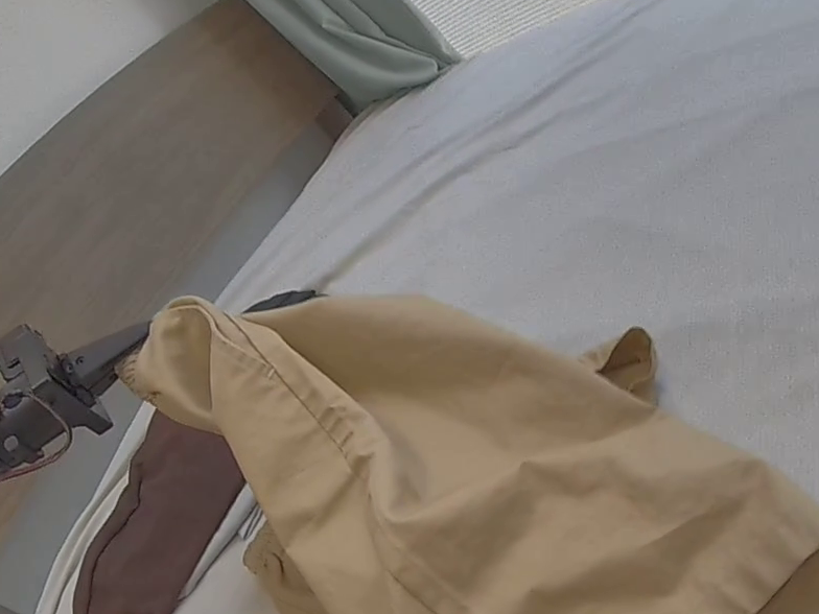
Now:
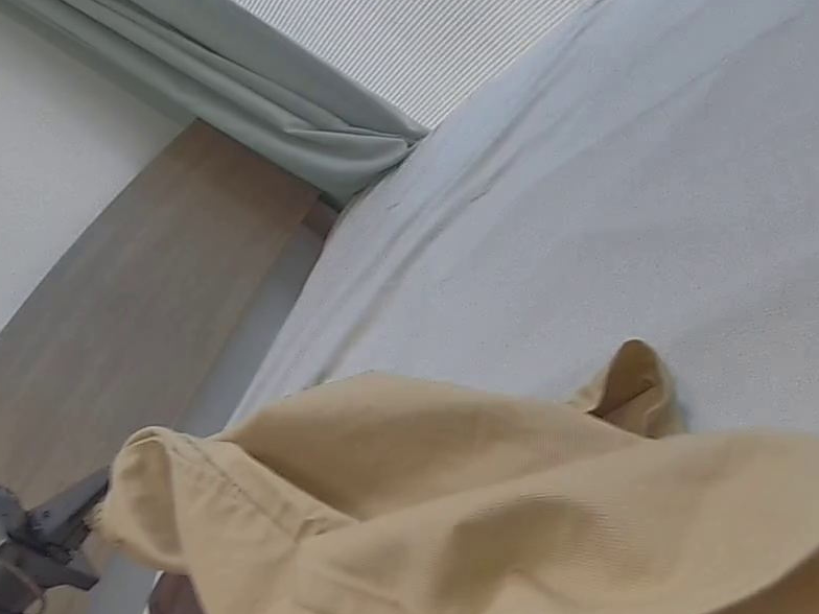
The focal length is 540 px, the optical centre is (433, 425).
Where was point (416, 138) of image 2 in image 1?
[447, 62]
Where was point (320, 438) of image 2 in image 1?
[362, 338]
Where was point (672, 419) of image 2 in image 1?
[649, 390]
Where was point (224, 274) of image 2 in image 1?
[231, 154]
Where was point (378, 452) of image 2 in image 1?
[423, 367]
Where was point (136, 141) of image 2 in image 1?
[168, 4]
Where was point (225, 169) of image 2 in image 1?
[250, 50]
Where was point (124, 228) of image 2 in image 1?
[142, 90]
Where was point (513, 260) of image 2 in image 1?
[535, 221]
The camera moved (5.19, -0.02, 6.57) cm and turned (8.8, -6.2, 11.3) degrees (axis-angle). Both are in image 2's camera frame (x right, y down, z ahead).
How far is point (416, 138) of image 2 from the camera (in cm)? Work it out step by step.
In image 1: (447, 62)
Lens distortion: too large to triangulate
Depth ≈ 121.3 cm
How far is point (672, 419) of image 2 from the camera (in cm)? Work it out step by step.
In image 1: (649, 390)
Lens distortion: too large to triangulate
Depth ≈ 22.3 cm
